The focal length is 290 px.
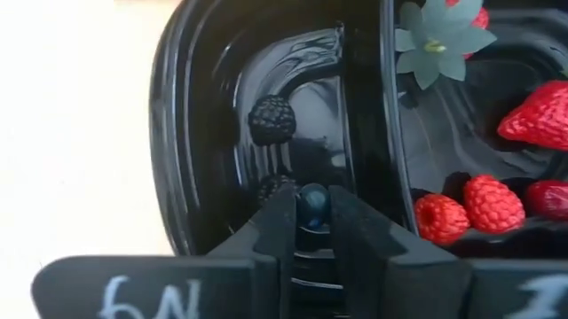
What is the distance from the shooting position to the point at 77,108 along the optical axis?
138 millimetres

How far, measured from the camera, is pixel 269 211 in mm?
83

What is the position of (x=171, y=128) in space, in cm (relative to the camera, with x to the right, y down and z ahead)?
(-3.7, -1.0, 9.5)

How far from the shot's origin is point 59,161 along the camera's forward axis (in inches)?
5.43

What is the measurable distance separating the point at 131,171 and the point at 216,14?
83 mm

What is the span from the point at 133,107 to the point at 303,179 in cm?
8.9

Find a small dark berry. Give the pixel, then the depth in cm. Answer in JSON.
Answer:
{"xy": [312, 202], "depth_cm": 10.1}

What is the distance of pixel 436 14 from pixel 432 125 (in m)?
0.051

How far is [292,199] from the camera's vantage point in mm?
93

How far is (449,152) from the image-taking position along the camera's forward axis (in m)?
0.143

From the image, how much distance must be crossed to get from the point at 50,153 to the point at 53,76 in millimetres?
38

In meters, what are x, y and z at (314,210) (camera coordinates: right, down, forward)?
(0.011, 0.018, 0.100)

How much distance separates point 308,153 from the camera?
0.450ft

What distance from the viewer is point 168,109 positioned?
9.5cm

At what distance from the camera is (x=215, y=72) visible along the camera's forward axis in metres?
0.117
